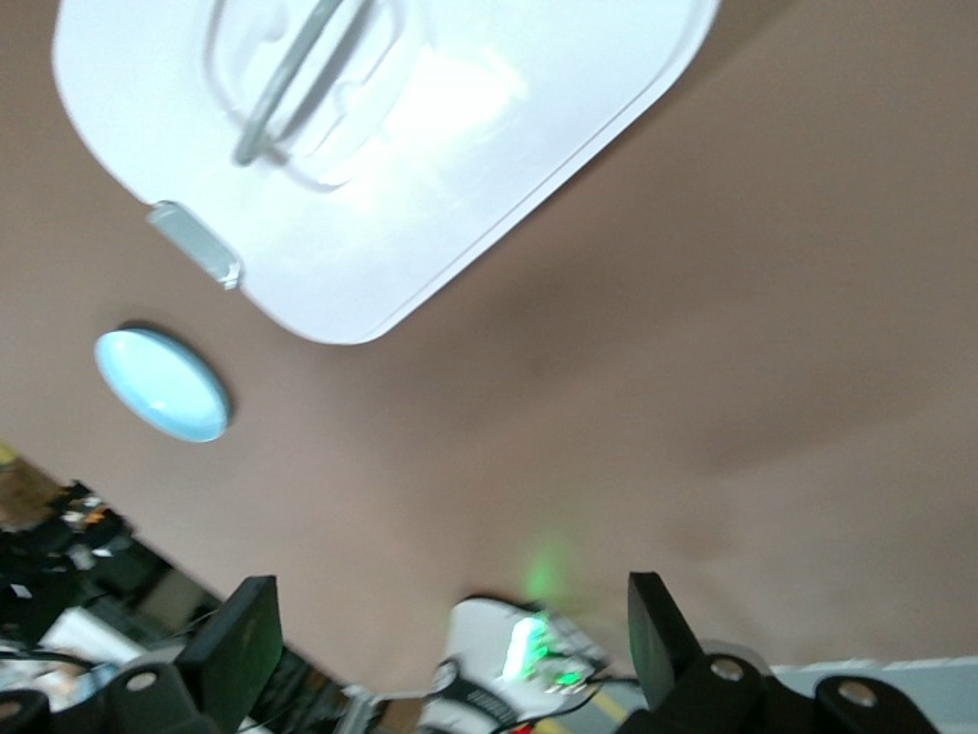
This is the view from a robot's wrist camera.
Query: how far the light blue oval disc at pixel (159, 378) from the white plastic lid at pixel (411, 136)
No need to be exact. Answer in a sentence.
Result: That's roughly 64 cm.
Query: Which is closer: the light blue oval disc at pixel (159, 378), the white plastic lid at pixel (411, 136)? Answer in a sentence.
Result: The white plastic lid is closer.
